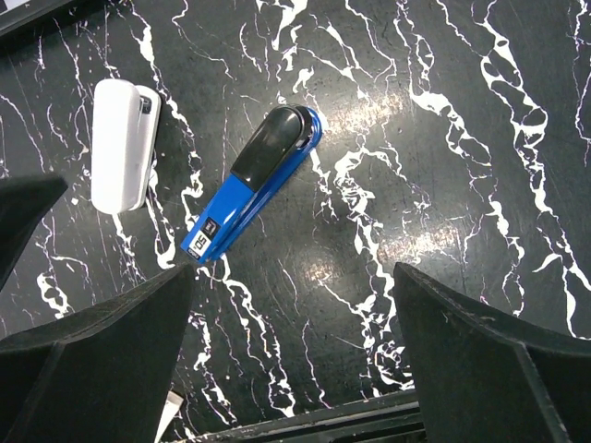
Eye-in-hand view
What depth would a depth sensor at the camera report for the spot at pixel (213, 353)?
Roughly 34.1 cm.
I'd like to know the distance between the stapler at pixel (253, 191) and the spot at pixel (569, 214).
The distance is about 24.8 cm.
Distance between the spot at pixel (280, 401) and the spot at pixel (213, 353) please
My estimate is 7.7 cm.
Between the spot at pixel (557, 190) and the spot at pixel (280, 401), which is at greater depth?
the spot at pixel (280, 401)
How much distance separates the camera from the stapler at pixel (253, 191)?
About 26.1 cm.
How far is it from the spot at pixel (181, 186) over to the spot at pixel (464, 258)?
roughly 25.0 cm
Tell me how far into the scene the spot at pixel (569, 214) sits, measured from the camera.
About 28.3 cm from the camera.
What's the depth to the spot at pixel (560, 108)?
Its depth is about 27.2 cm.
